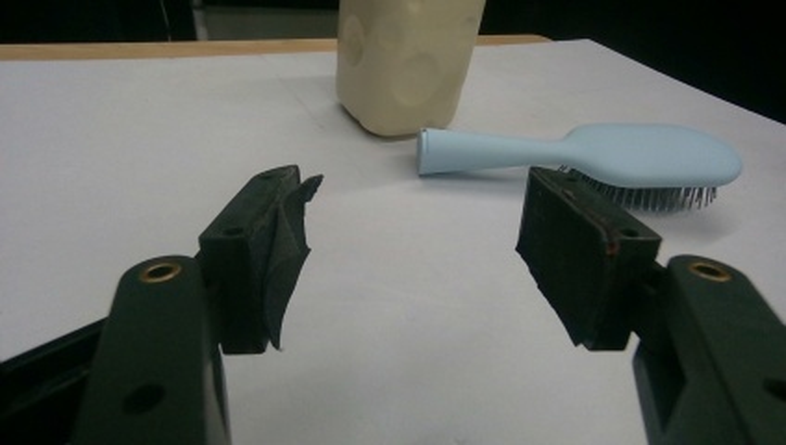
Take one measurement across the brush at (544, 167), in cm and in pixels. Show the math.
Physical size ≈ 21.1 cm
Endpoints: (418, 167), (740, 167)
Apparent size = 740 − 418 = 322 px
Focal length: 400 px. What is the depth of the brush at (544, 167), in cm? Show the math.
Distance from the camera = focal length × physical size / apparent size = 400 × 21.1 / 322 = 26.2 cm
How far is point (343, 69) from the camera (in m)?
0.299
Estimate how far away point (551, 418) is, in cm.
15.7
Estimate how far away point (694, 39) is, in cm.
62.0
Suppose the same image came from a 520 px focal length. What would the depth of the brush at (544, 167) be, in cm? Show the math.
Distance from the camera = focal length × physical size / apparent size = 520 × 21.1 / 322 = 34.1 cm
